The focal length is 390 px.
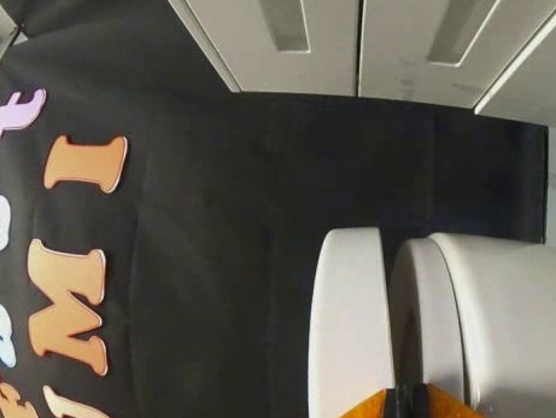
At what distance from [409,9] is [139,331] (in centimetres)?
97.5

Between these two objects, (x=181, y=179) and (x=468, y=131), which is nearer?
(x=468, y=131)

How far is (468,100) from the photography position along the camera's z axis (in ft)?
1.099

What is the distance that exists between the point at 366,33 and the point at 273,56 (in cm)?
8.6

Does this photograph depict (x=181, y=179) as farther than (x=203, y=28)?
Yes

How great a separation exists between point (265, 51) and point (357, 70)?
3.23 inches

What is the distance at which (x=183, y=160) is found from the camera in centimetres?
97.9

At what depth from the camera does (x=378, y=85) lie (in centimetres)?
33.8

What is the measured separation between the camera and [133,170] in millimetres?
1007

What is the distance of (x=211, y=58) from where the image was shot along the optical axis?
1.064 ft

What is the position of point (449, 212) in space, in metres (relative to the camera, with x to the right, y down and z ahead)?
(0.384, 0.005, 0.834)

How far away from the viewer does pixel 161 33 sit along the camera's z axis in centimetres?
108.0

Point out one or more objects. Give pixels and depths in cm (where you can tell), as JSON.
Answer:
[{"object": "booth wall", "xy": [224, 265], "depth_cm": 91.0}, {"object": "toilet bowl", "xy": [544, 349]}, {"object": "toilet lid", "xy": [347, 325]}]

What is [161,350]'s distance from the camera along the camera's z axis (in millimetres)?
913

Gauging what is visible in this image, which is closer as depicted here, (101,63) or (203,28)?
(203,28)

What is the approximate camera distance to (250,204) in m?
0.922

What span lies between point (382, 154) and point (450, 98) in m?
0.553

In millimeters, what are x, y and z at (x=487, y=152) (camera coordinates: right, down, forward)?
(488, -162, 836)
